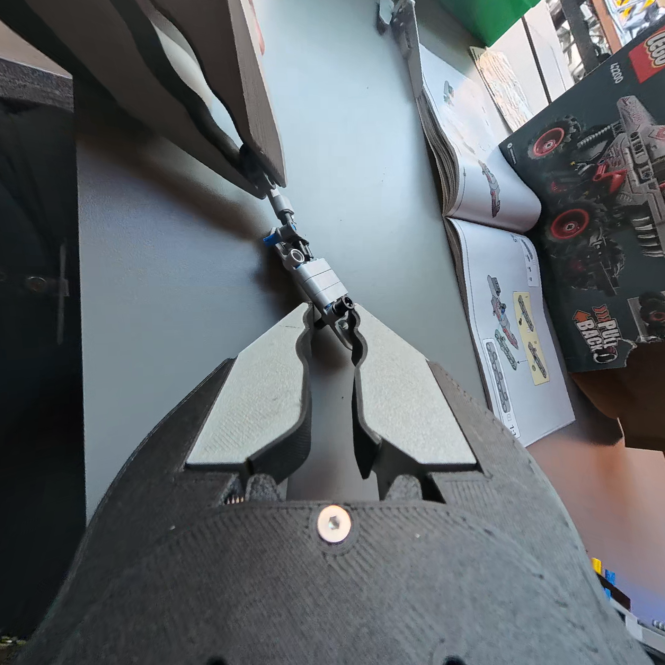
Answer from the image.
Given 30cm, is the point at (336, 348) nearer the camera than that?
yes
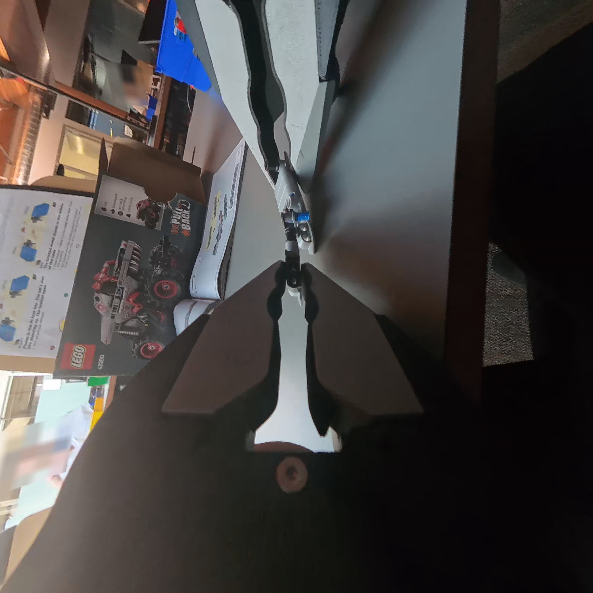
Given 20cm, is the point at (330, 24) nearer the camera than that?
yes
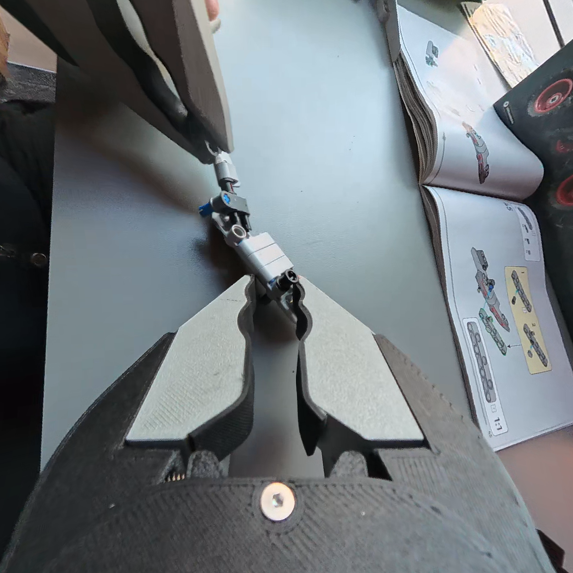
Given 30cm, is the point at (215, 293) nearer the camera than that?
yes
